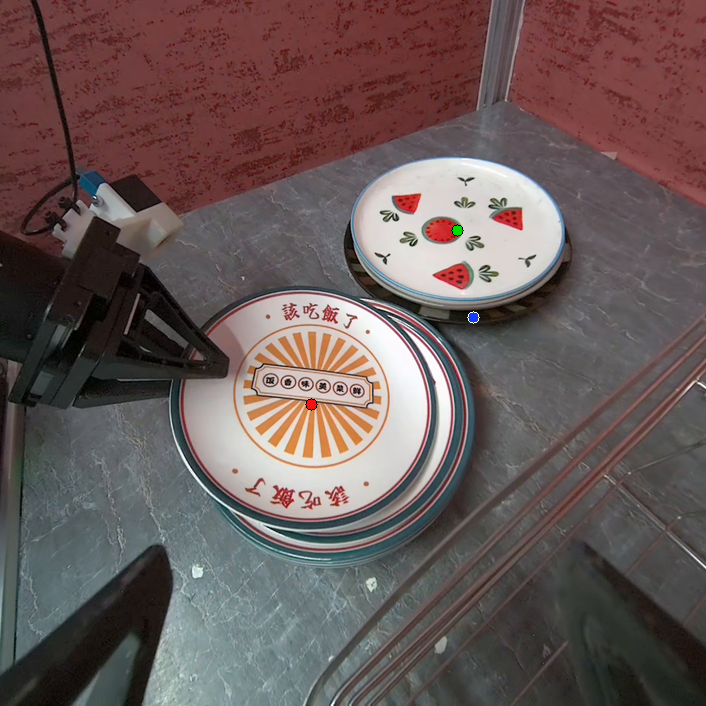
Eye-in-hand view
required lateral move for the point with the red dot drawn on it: left
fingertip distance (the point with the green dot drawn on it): 36.2 cm
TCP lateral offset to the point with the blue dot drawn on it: 10.2 cm to the right
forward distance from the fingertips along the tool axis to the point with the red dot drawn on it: 18.0 cm
